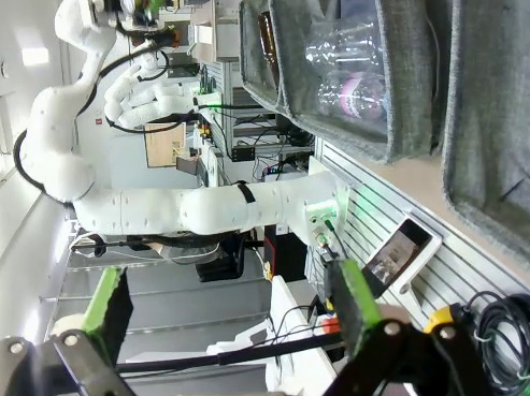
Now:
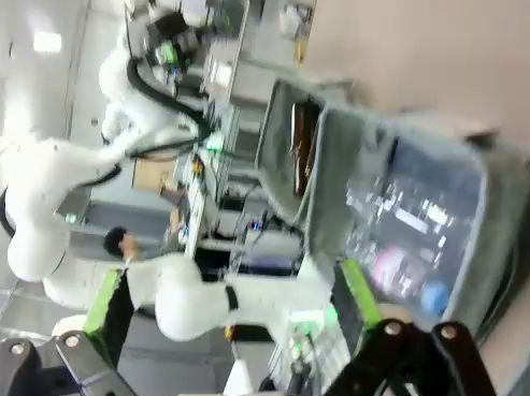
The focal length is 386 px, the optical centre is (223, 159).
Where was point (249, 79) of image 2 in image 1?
[233, 38]
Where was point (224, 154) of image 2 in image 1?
[224, 107]
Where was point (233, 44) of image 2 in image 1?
[208, 5]
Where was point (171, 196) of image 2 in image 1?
[187, 166]
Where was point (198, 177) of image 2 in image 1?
[207, 139]
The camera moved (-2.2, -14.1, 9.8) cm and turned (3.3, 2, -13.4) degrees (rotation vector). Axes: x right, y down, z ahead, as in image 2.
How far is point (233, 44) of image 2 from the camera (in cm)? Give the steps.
Match in image 1: (208, 5)
Lens distortion: too large to triangulate
Estimated depth ≈ 211.8 cm
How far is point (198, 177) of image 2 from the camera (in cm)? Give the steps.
Match in image 1: (207, 139)
Lens distortion: small
Corrected for the turn = (207, 139) rotated by (-3.3, -2, 13.4) degrees = (196, 156)
Parallax in y = 156 − 177 = -21 px
Pixels from centre = 156 − 159 = -3 px
Depth = (focal length × move down − pixels from centre × move ahead) / parallax = (386 × (-14.1) − (-3) × 9.8) / (-21) = (-5442.6 − (-29.4)) / (-21) = -5413.2 / (-21) = 257.8 cm
